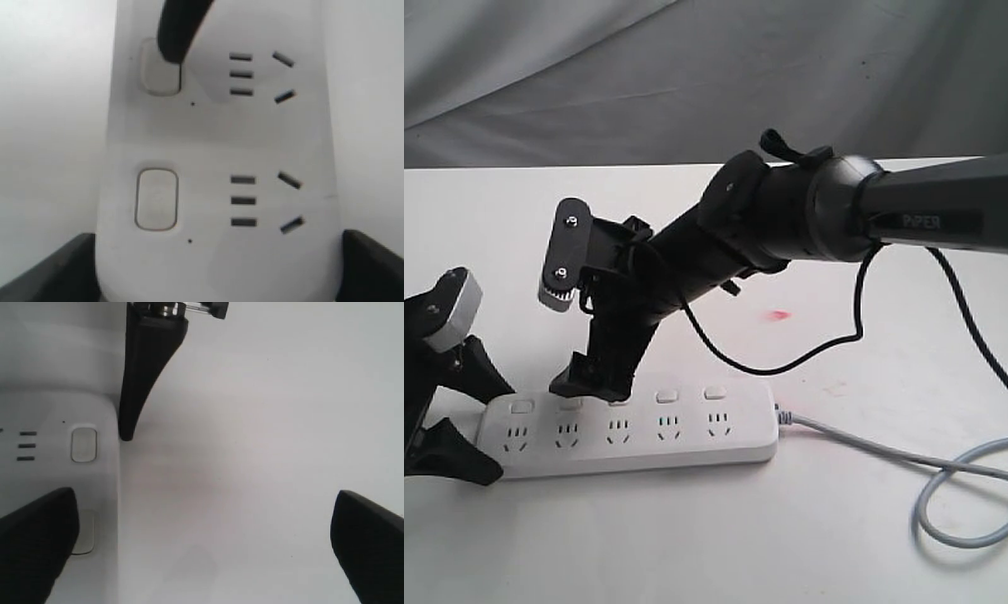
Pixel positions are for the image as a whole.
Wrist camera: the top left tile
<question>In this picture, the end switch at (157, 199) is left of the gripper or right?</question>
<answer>Left.</answer>
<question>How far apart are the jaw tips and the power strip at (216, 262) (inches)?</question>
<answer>0.7 inches away.</answer>
